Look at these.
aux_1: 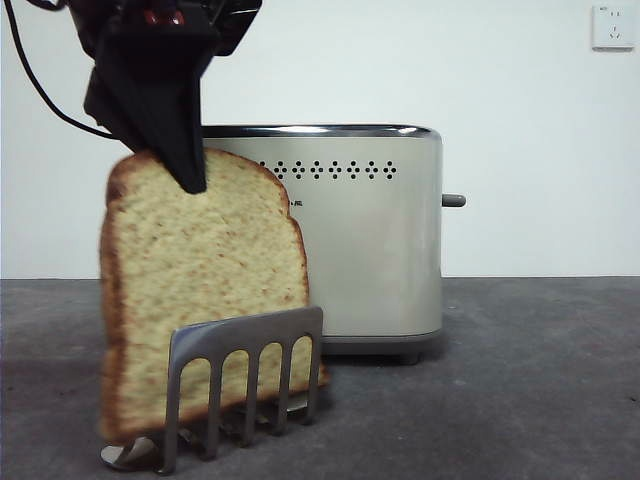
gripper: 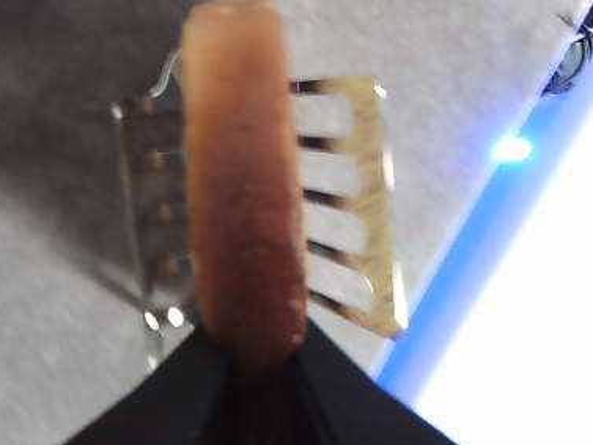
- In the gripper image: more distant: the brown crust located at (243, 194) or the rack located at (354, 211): rack
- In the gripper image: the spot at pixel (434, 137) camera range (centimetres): 28.1
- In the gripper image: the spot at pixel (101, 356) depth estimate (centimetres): 24.9
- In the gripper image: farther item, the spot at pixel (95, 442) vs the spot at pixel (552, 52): spot at pixel (552, 52)
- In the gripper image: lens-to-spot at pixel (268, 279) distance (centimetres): 10.3
